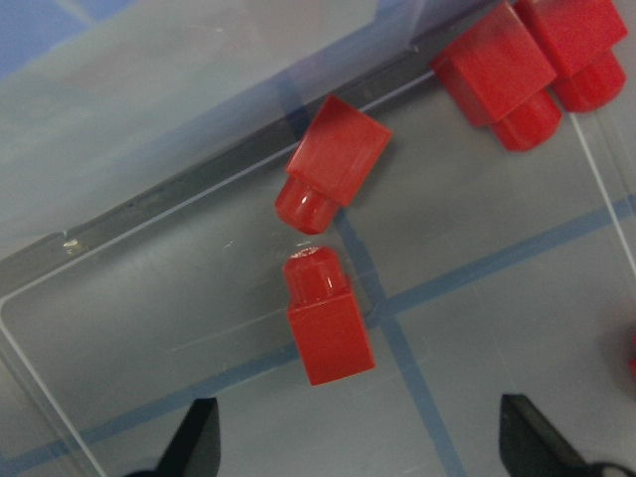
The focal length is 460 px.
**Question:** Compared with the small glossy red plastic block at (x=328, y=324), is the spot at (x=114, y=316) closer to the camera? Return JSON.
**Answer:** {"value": false}

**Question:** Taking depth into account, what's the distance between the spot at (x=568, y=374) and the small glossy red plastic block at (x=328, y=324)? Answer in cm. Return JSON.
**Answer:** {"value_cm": 13.9}

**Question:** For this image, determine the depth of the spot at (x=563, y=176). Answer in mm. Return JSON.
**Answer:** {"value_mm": 226}

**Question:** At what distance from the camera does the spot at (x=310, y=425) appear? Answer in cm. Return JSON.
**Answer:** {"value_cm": 25.1}

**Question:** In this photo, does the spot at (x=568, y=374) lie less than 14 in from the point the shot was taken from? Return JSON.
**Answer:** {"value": true}

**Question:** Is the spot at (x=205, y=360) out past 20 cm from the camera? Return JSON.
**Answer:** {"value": true}

